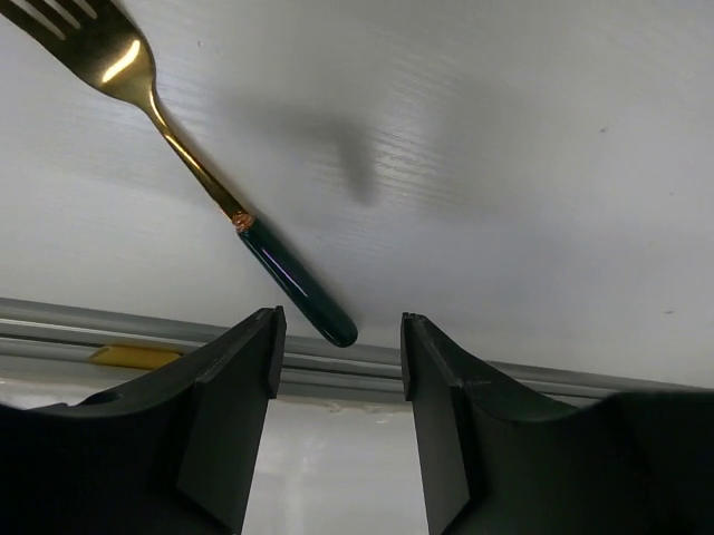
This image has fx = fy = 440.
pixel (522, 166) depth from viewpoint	17.2 cm
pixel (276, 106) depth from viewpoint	14.3 cm
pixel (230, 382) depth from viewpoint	10.0 cm
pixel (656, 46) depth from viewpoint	14.6 cm
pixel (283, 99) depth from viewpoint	14.2 cm
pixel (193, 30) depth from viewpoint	12.5 cm
